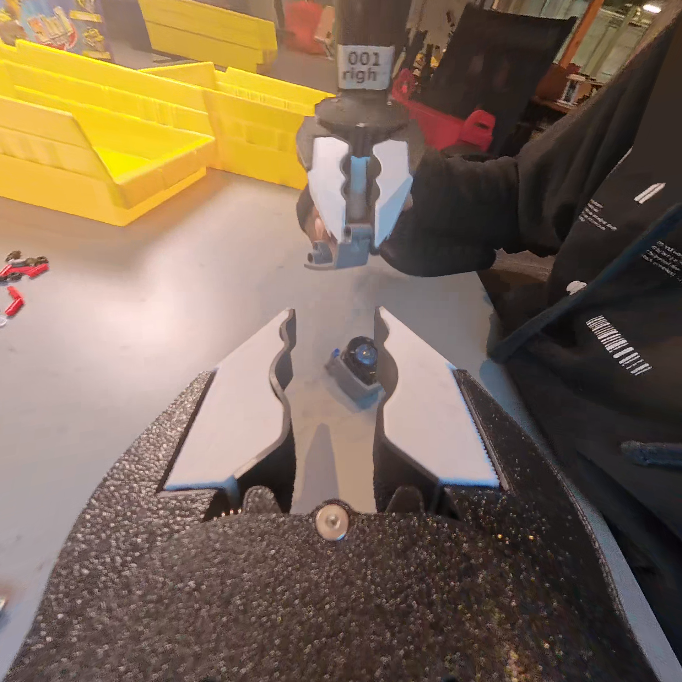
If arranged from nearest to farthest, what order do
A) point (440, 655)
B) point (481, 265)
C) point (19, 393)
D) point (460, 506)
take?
point (440, 655) < point (460, 506) < point (19, 393) < point (481, 265)

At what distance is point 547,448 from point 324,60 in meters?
3.36

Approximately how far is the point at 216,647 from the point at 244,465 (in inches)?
1.19

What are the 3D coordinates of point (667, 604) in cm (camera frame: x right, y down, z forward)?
(18.0, 14.5, 15.8)

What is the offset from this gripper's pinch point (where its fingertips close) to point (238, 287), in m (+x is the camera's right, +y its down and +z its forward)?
(-0.102, -0.039, 0.132)

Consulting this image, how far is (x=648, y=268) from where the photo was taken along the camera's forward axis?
17.7 cm

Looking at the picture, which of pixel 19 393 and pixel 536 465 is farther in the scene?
pixel 19 393

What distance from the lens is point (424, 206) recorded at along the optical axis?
0.32 m

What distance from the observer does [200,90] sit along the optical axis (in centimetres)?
37.5

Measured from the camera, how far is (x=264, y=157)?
43.4cm

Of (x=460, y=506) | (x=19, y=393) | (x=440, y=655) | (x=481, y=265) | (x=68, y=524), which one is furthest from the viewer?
(x=481, y=265)

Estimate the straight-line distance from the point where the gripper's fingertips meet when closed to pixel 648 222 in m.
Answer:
0.21

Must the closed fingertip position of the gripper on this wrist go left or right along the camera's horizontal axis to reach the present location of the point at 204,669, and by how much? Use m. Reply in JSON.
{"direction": "left", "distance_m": 0.018}

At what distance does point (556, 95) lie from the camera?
279.9 cm

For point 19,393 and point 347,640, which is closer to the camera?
point 347,640

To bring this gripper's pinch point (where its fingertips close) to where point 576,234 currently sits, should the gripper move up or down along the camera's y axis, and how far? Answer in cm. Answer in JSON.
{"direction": "up", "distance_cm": 7.5}

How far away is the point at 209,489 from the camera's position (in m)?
0.06

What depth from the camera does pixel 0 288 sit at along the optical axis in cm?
23.2

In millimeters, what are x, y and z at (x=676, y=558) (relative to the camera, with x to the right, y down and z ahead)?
(181, 117, 154)

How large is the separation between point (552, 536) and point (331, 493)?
0.459 feet

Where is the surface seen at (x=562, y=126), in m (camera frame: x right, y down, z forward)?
(0.229, -0.222, 0.296)

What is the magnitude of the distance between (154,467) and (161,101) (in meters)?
0.52

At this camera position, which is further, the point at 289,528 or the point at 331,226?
the point at 331,226

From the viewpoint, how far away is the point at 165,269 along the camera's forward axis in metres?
0.28

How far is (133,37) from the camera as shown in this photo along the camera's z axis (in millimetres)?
708

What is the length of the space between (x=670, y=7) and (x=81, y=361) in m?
6.94

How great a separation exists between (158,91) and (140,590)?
21.60 inches
